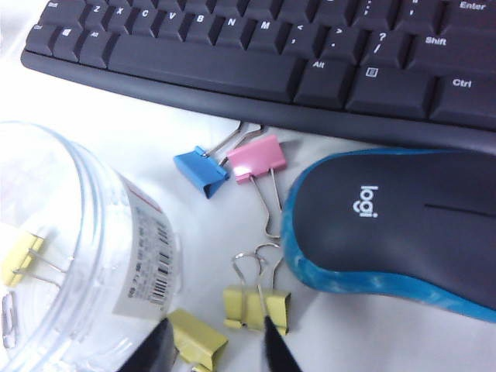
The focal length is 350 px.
If this photo were mirrored side-to-side, on which side of centre would the black keyboard at pixel (384, 71) be: right or left?
(1) right (2) left
2
To push the black keyboard at pixel (384, 71) aside, should the gripper travel along the right or left part of the frame?
(1) right (2) left
1
